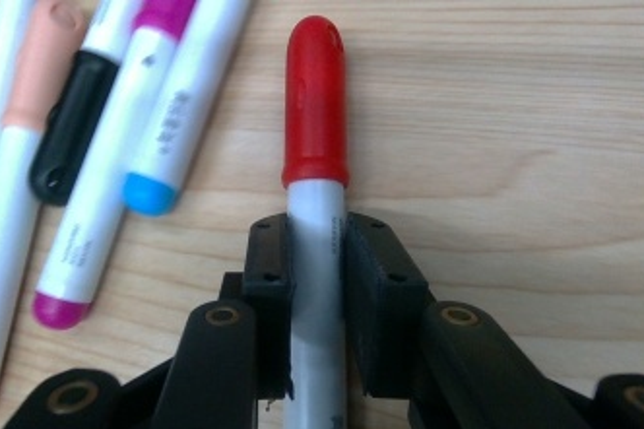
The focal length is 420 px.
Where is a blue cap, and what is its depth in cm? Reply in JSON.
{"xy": [150, 197], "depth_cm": 11.5}
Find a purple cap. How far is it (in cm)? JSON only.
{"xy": [59, 315], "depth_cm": 11.5}
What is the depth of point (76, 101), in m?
0.124
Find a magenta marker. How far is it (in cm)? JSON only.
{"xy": [86, 235], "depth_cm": 11.6}
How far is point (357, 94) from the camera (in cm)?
12.0
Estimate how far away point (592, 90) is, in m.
0.105
